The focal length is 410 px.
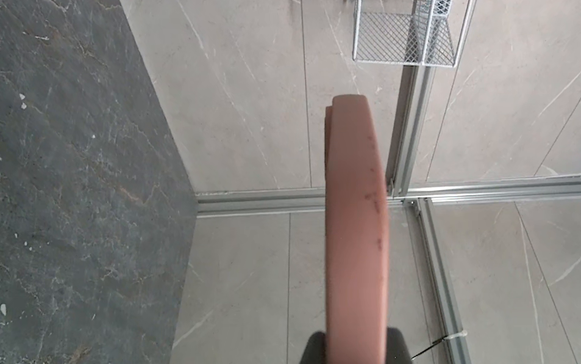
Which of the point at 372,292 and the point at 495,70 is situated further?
the point at 495,70

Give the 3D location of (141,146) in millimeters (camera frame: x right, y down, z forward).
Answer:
(-197, -50, 595)

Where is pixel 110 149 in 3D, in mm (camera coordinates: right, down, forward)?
(-201, -39, 511)

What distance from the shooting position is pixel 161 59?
635mm

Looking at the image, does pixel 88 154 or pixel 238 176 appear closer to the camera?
pixel 88 154

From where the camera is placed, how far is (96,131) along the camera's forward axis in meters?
0.48

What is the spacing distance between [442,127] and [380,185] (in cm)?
72.6

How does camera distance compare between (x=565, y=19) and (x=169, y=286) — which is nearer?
(x=565, y=19)

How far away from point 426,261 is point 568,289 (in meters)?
0.28

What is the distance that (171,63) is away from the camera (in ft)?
2.10

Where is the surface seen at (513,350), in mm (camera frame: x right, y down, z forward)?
(397, 277, 710)

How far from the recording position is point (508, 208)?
86.2cm

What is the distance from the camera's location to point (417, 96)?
65.0 centimetres

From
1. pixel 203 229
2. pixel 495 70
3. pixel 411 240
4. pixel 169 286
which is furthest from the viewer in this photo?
pixel 203 229

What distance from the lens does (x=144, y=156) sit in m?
0.61

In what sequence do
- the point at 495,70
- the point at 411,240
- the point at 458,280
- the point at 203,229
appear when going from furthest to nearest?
the point at 203,229 → the point at 411,240 → the point at 458,280 → the point at 495,70

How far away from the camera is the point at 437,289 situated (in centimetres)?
76.2

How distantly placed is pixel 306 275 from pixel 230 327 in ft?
0.52

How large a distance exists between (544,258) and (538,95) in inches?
12.87

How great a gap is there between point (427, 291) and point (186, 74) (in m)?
0.56

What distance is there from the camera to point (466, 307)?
75.8 centimetres

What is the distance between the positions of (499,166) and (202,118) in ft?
2.00

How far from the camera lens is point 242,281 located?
0.84 m
